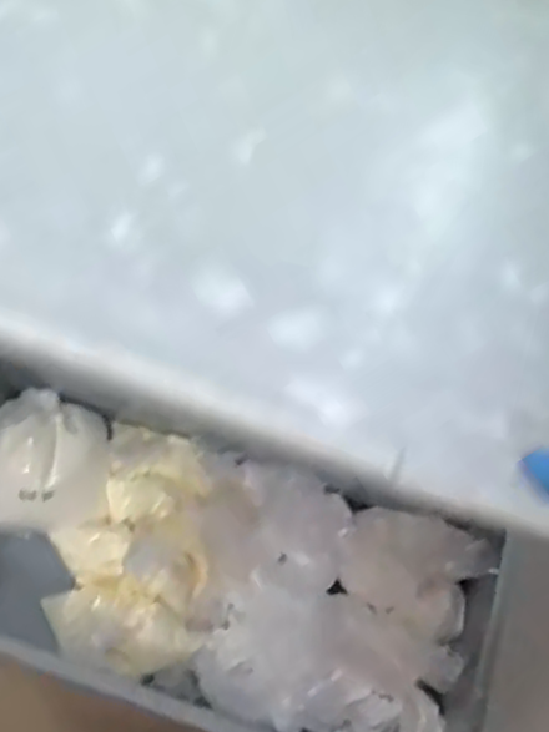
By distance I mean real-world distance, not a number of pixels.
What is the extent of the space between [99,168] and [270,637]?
2.123 ft

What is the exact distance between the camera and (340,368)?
61.8cm

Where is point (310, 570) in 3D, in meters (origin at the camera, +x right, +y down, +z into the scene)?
(0.042, 0.251, 1.096)

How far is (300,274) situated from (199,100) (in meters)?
0.169

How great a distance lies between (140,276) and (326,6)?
0.872ft

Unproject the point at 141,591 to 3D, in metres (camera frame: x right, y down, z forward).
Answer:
(-0.161, 0.271, 1.054)

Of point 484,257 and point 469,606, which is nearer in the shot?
point 484,257

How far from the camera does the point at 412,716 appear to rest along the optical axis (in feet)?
3.417

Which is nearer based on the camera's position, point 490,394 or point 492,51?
point 490,394

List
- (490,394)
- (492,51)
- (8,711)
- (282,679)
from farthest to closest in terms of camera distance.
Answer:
1. (8,711)
2. (282,679)
3. (492,51)
4. (490,394)

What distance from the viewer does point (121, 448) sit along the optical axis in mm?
1099

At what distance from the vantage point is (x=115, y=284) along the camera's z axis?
0.629 m

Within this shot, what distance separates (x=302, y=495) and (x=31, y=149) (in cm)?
59.6

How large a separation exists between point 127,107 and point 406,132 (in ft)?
0.715

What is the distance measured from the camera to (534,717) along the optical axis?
4.506 feet

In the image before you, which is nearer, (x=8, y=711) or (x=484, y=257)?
(x=484, y=257)

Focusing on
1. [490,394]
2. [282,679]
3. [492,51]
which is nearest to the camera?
[490,394]

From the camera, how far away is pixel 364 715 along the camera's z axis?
1056 mm

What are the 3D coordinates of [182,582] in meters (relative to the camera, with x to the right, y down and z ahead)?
(-0.113, 0.263, 1.069)

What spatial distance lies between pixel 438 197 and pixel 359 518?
0.518 meters

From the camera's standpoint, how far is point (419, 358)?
622mm

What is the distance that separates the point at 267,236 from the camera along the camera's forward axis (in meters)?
0.647

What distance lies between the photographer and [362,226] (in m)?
0.662
